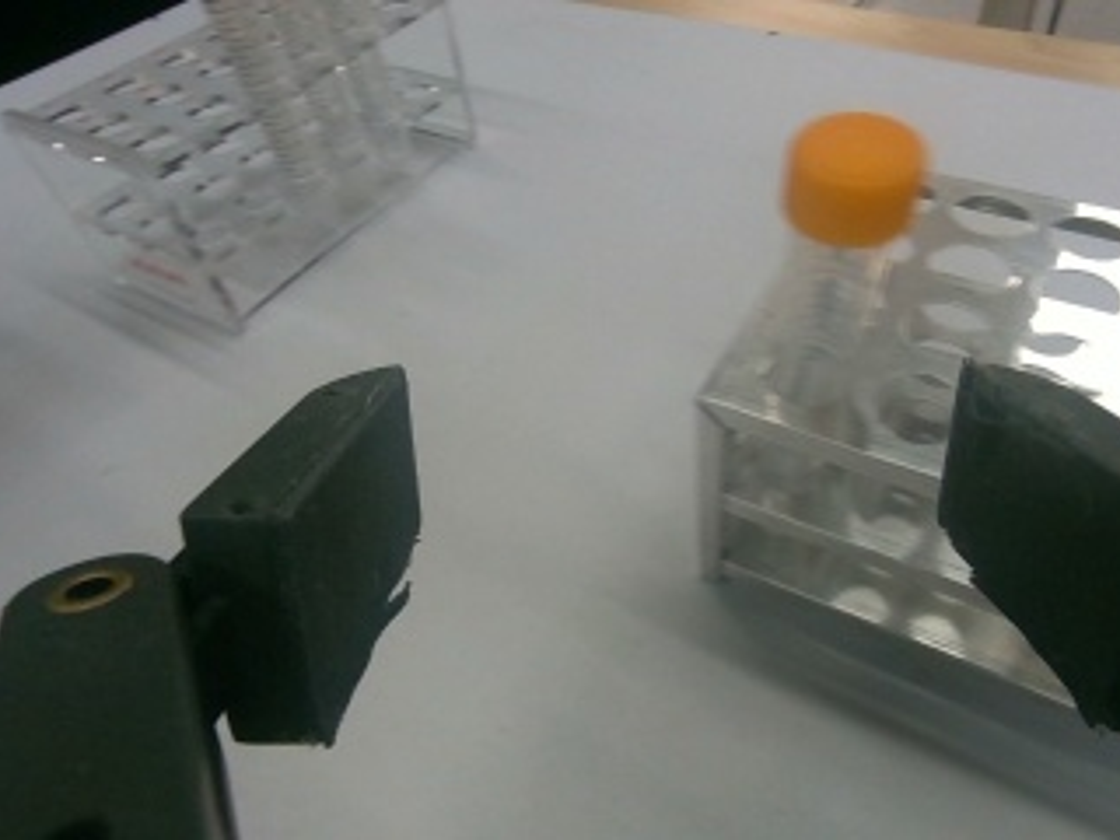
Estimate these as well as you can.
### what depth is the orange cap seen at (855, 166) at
Depth: 111 millimeters.

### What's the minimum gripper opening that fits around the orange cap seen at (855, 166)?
About 19 millimeters, judging by the image.

